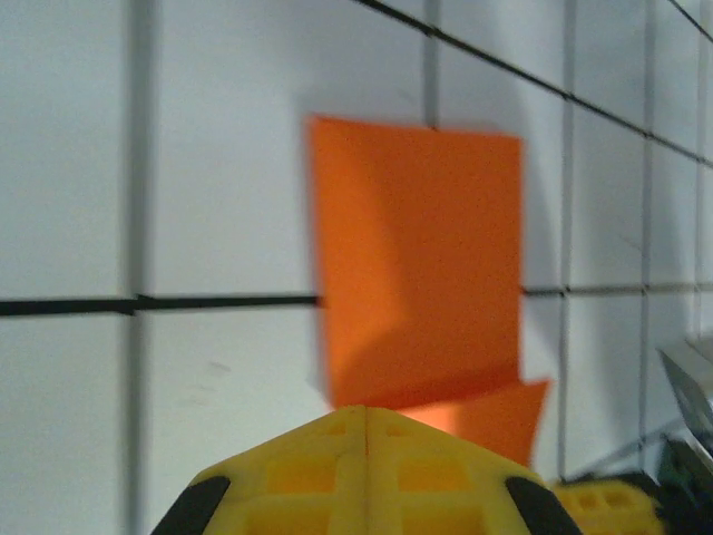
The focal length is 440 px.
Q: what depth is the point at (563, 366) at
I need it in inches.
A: It's 9 inches away.
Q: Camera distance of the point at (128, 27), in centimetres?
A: The camera is 10 centimetres from the point at (128, 27).
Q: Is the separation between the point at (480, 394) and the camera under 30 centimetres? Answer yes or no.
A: Yes.
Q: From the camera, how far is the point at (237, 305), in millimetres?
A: I'd say 122 millimetres.
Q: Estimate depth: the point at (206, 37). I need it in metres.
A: The point at (206, 37) sits about 0.12 metres away.
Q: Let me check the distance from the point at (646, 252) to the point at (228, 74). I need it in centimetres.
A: My estimate is 28 centimetres.
